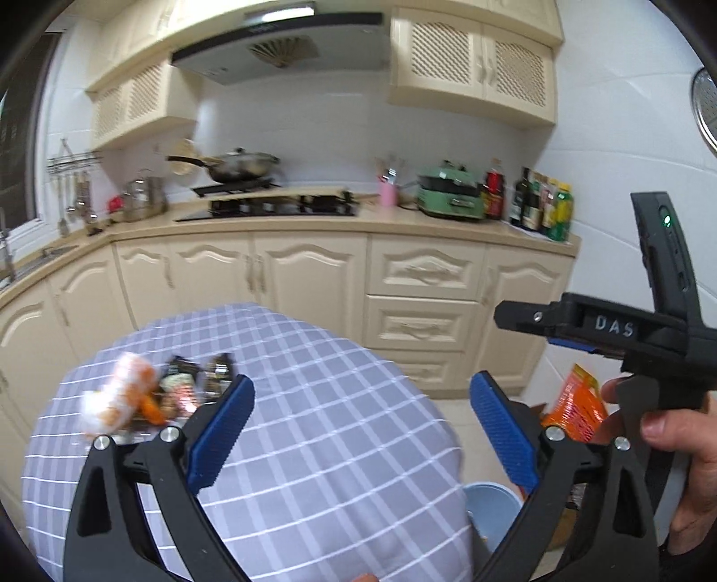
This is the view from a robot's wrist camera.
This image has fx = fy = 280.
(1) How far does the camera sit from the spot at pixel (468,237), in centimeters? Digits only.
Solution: 85.4
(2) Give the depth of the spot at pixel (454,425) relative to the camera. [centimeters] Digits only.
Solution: 106.6
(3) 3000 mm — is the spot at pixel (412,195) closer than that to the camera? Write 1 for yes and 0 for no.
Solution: 1
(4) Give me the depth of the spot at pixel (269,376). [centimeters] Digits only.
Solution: 32.7
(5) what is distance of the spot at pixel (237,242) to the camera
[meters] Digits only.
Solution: 0.899
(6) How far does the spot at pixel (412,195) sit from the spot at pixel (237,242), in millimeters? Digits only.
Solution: 867
